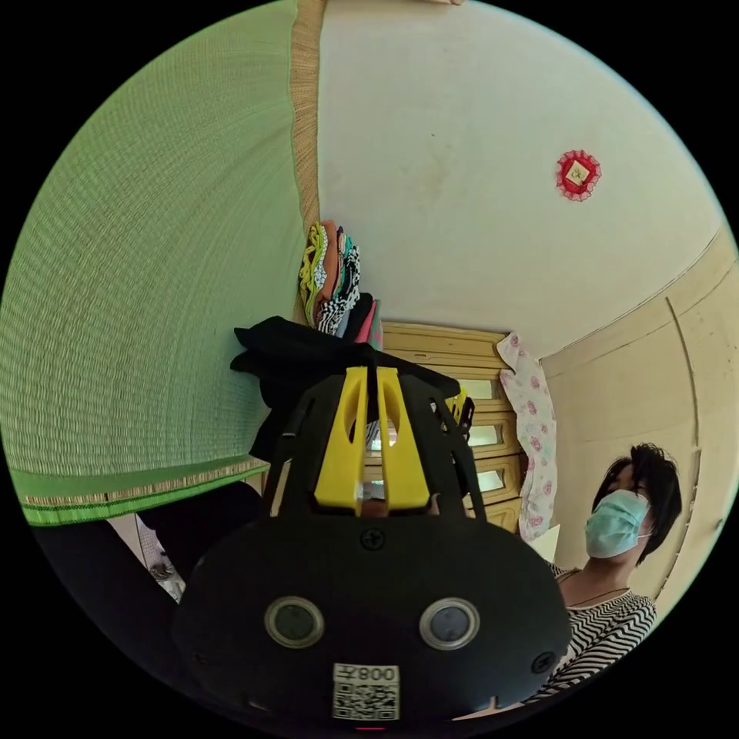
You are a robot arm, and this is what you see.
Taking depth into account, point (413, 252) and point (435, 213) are 27.3 cm apart.
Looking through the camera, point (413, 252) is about 105.9 cm away.
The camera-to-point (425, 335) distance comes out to 172.6 cm.
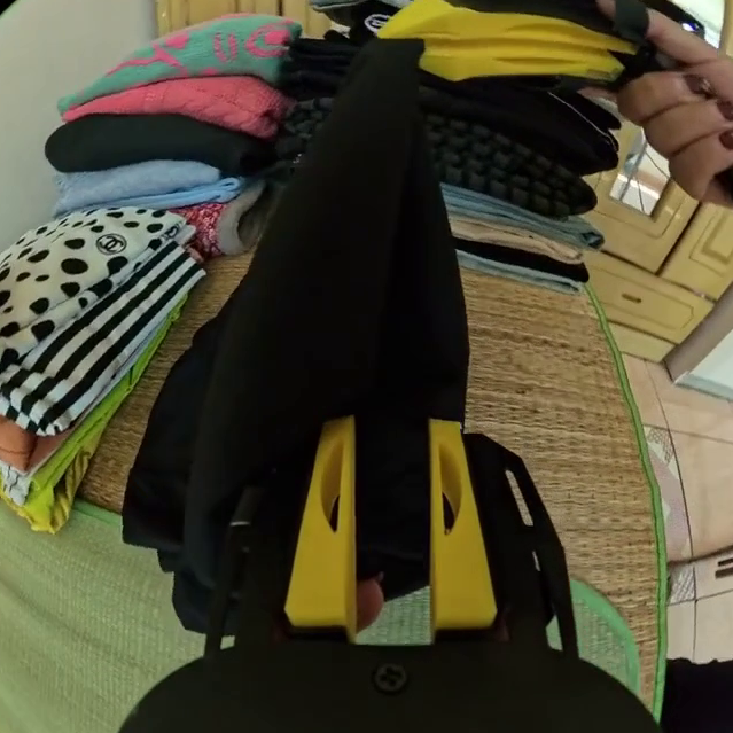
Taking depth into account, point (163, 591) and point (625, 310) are 139.6 cm apart.
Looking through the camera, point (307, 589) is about 5.9 cm away.
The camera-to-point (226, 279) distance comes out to 43.3 cm.
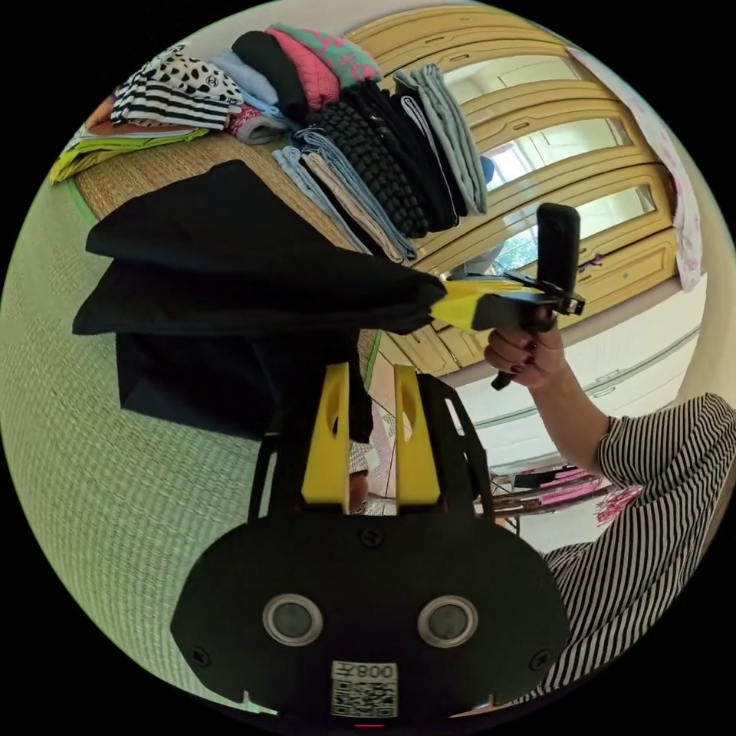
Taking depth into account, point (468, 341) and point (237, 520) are 127.5 cm apart.
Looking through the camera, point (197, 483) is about 11.9 cm away.
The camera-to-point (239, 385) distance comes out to 15.8 cm.
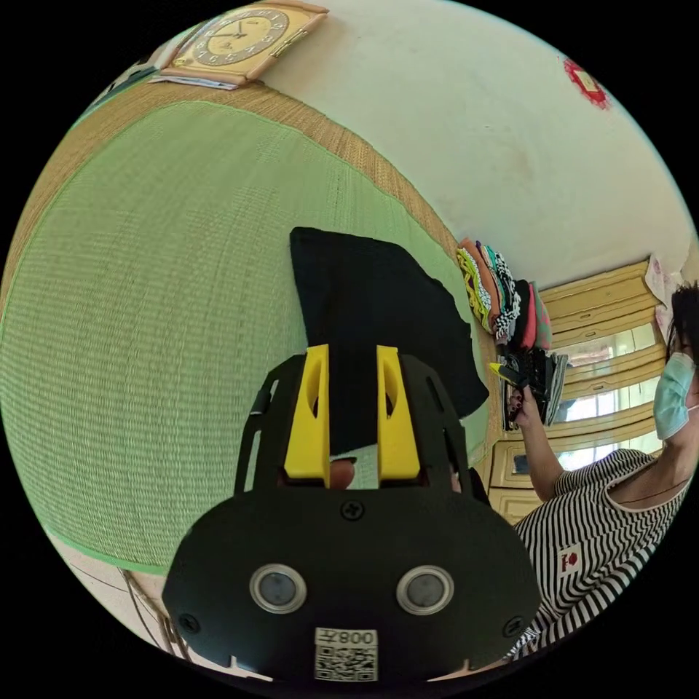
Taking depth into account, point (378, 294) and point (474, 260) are 77.5 cm apart.
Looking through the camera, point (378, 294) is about 32.9 cm away.
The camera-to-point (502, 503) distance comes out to 110.1 cm.
